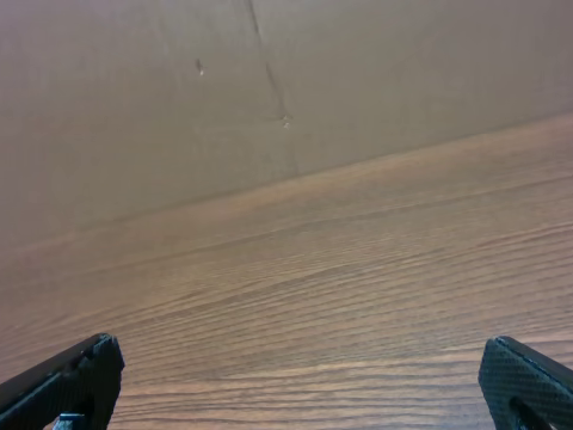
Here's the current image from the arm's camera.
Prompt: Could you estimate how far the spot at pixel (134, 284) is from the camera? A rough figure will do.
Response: Roughly 50 cm.

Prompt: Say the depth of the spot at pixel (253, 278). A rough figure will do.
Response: Roughly 43 cm from the viewpoint.

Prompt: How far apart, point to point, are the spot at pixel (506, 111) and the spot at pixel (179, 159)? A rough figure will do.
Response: That's roughly 51 cm.

